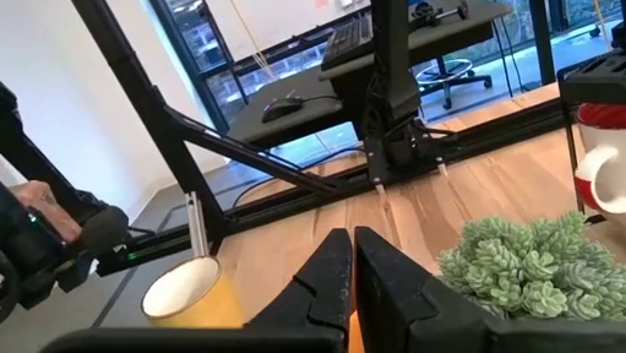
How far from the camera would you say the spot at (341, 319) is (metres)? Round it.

0.06 metres

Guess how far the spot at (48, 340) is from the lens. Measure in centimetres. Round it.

227 centimetres

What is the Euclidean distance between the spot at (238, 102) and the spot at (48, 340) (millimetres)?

2231 millimetres

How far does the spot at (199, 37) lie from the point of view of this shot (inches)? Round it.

131 inches

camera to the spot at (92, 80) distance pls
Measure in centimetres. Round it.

321 centimetres

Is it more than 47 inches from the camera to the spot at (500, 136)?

no

